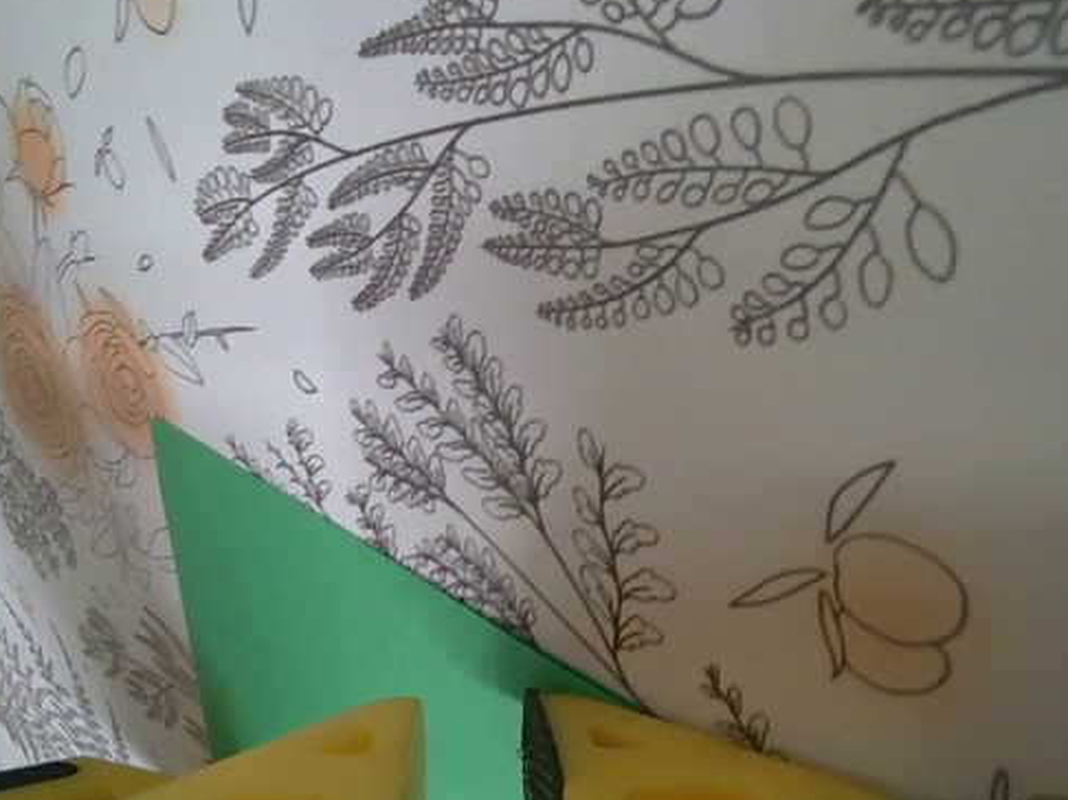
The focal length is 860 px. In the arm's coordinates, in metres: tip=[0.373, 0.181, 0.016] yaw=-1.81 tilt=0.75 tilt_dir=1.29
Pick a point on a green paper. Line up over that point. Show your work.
Green paper: at (315, 627)
Where the gripper would land: (517, 702)
Error right in the image ~ -0.038 m
Error up in the image ~ -0.009 m (measured in the arm's xy plane; from this camera angle, the point appears above the landing spot)
Image right, in the arm's axes = (cos(yaw), sin(yaw)) = (cos(-1.81), sin(-1.81)) = (-0.237, -0.972)
Image up, in the arm's axes = (-sin(yaw), cos(yaw)) = (0.972, -0.237)
Move = error right * image right + error up * image up = -0.038 * (-0.237, -0.972) + (-0.009) * (0.972, -0.237) = (0.000, 0.039) m
Target = tip + move = (0.373, 0.181) + (0.000, 0.039) = (0.373, 0.220) m
Distance to move = sqrt(0.000**2 + 0.039**2) = 0.039 m
Lined up before the move (within 0.02 m)? 0.039 >= 0.02, so no
